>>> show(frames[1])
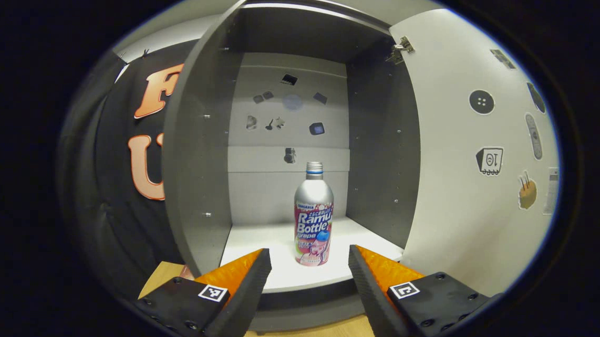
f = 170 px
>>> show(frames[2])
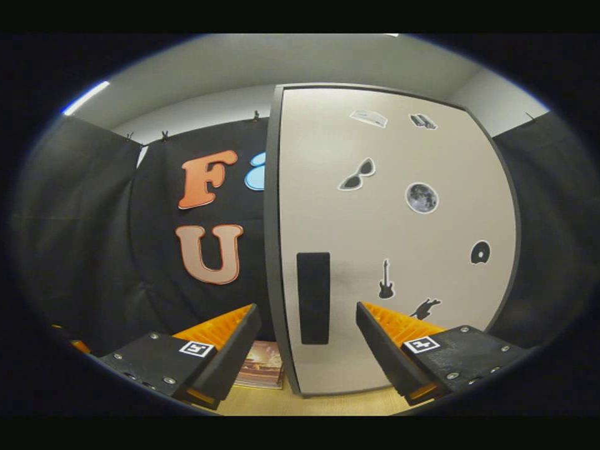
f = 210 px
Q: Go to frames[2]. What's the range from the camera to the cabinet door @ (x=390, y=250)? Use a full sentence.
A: Measured from the camera, the cabinet door @ (x=390, y=250) is 23.6 centimetres away.
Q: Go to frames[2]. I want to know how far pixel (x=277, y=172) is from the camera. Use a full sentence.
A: Along the camera's viewing axis, pixel (x=277, y=172) is 25.4 centimetres out.
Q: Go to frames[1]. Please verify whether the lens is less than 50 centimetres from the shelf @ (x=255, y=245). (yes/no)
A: yes
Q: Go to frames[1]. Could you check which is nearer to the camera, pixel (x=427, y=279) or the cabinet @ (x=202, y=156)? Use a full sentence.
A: Between pixel (x=427, y=279) and the cabinet @ (x=202, y=156), the one that comes first in depth is pixel (x=427, y=279).
